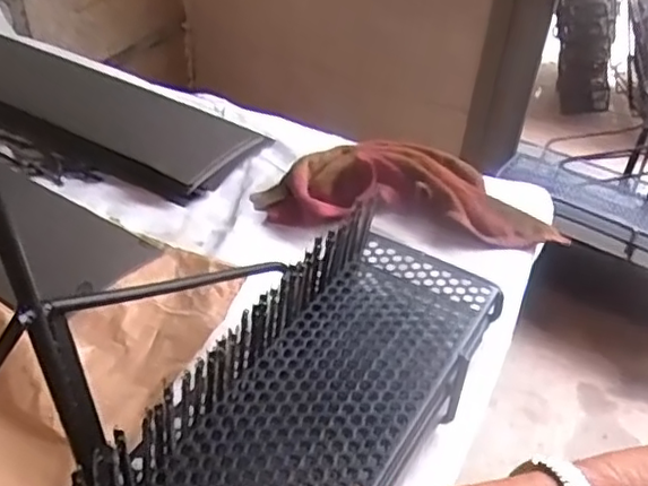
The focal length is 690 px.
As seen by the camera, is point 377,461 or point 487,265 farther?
point 487,265

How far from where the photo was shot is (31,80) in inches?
40.24

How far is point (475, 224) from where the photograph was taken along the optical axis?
30.35 inches

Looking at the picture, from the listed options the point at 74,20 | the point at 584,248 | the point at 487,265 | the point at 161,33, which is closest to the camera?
the point at 487,265

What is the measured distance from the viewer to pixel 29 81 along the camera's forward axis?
102.4 cm

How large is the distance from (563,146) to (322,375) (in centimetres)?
155.6

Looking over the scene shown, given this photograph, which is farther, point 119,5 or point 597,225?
point 119,5

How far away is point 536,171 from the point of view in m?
1.79

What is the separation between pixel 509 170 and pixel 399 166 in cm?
111.3

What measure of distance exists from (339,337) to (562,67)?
2522 mm

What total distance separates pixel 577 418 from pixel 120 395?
3.447 ft

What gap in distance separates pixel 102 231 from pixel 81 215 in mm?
32

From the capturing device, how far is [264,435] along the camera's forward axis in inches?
17.86

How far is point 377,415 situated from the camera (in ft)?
1.54

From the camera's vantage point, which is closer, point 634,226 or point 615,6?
point 634,226

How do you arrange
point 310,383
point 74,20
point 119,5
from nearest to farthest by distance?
point 310,383
point 74,20
point 119,5

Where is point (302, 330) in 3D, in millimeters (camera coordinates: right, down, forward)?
(-16, 67, 528)

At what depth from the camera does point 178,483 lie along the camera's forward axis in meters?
0.43

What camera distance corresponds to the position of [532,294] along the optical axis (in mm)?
1438

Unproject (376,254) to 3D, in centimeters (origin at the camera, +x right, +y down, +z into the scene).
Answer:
(4.6, 1.0, 60.6)

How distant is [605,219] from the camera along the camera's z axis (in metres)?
1.43

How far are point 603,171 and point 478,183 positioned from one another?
41.70 inches

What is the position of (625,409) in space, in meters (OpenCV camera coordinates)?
(0.612, 0.338, 1.384)
